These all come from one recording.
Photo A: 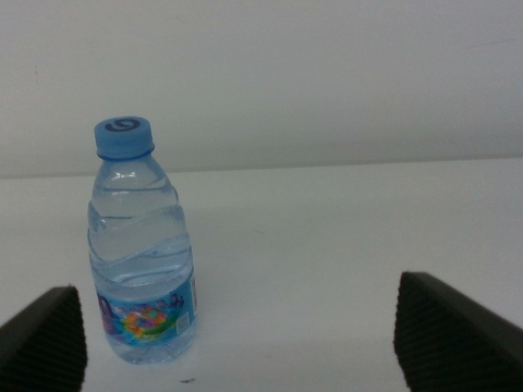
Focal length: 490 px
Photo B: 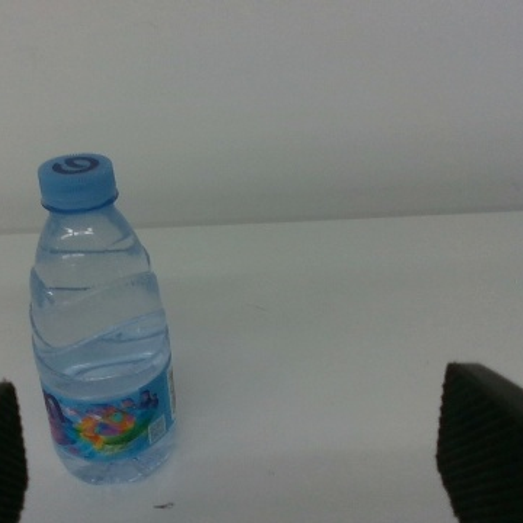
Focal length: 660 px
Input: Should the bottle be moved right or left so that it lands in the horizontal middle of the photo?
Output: right
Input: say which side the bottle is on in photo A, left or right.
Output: left
